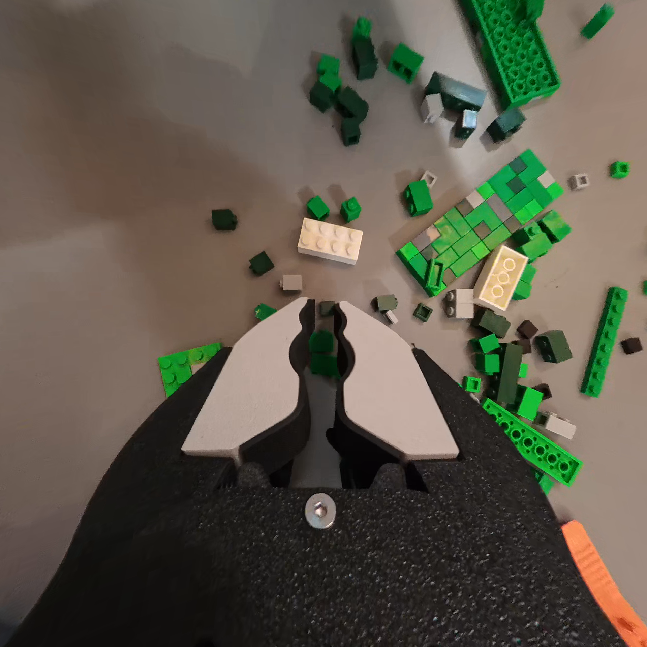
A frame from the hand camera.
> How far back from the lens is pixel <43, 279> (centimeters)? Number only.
14.2
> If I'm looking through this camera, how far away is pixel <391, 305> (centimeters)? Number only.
14.5
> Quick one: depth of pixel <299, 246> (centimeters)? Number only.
14.1
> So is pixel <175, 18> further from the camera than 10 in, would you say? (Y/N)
N
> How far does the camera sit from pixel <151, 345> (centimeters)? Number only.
14.4
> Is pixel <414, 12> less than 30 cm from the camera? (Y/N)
Y
